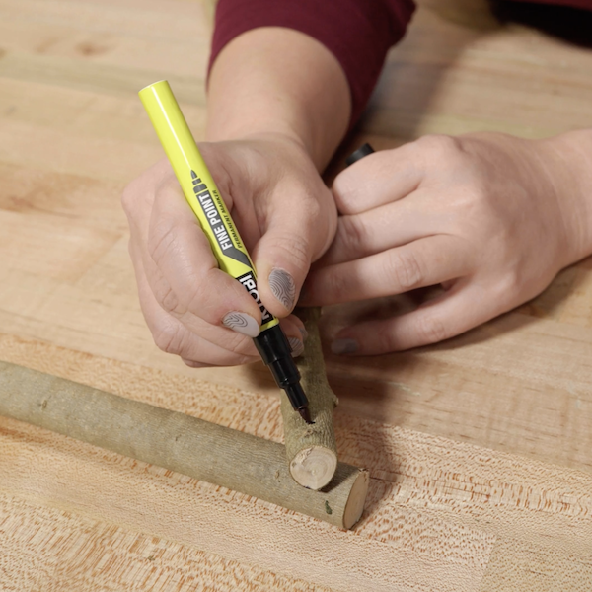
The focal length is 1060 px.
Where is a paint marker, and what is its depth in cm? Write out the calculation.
Pixel: (219, 231)
Opposite edges: (151, 86), (311, 420)
Size in the image = √((311 - 151)² + (420 - 86)²) = 370 px
Physical size ≈ 13.4 cm
Distance from the camera = focal length × physical size / size in the image = 1060 × 13.4 / 370 = 38.4 cm
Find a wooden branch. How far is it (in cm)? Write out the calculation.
Pixel: (321, 407)
Opposite edges: (311, 308), (311, 487)
Size in the image = 487 - 308 = 179 px
Physical size ≈ 6.4 cm
Distance from the camera = focal length × physical size / size in the image = 1060 × 6.4 / 179 = 37.9 cm
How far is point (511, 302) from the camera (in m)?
0.456
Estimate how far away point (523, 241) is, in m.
0.454
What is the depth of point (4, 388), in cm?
42.1
